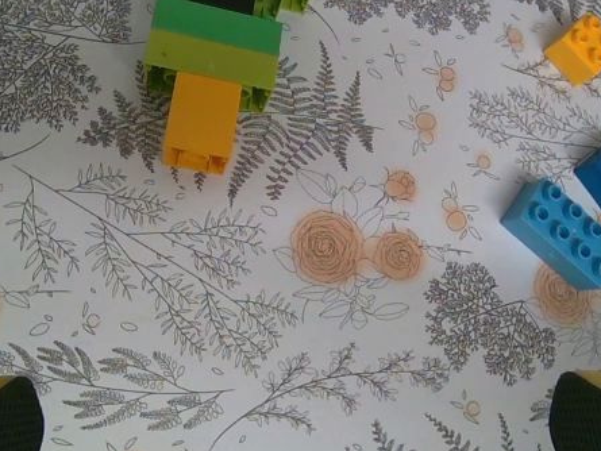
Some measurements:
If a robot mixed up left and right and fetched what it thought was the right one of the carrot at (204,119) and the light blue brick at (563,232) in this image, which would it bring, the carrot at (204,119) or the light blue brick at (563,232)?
The carrot.

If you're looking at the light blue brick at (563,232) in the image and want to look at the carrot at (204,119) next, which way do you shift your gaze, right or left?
Left.

